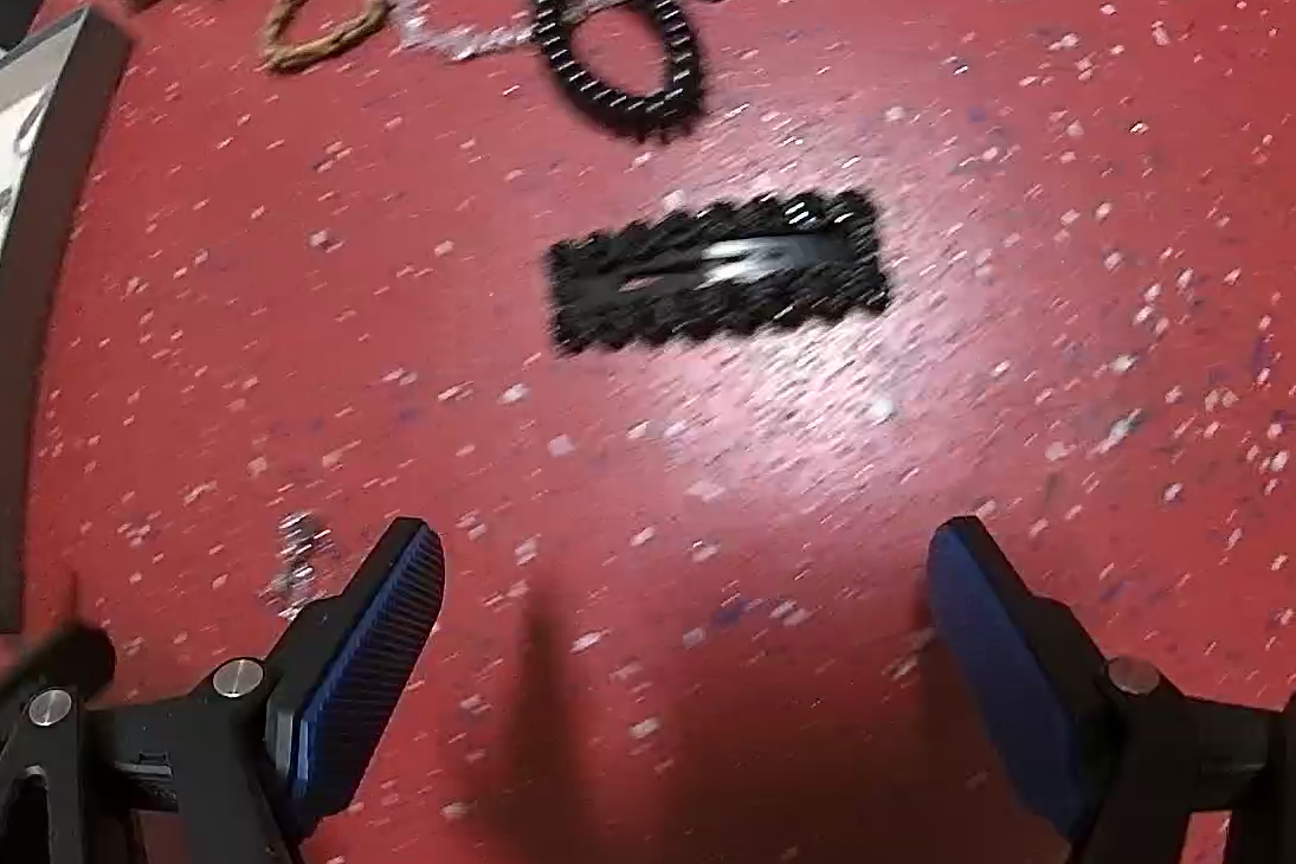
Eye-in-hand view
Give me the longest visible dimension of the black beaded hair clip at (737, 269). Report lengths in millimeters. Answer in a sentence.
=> From one end to the other, the black beaded hair clip at (737, 269) is roughly 77 mm.
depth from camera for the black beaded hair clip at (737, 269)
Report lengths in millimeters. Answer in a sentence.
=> The black beaded hair clip at (737, 269) lies at roughly 162 mm from the camera.
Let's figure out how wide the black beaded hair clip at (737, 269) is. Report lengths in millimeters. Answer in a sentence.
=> The physical width of the black beaded hair clip at (737, 269) comes out to 28 mm.
